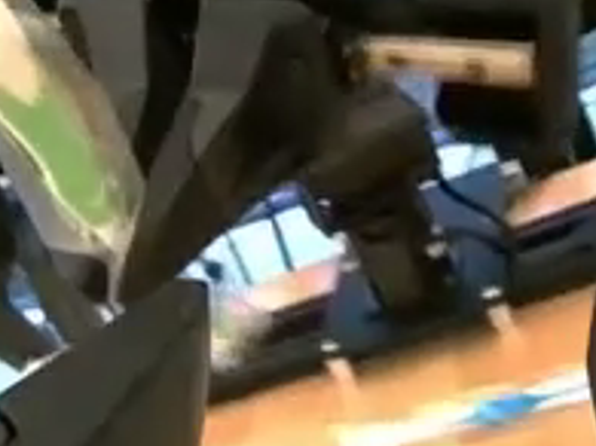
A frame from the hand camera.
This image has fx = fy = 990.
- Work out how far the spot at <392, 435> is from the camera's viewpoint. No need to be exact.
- approx. 21 in
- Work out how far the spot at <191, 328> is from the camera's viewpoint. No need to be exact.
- approx. 4 in
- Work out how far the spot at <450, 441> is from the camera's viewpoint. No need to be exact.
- approx. 21 in
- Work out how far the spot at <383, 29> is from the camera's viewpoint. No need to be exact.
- approx. 10 in
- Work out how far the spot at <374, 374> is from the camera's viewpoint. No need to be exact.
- approx. 24 in
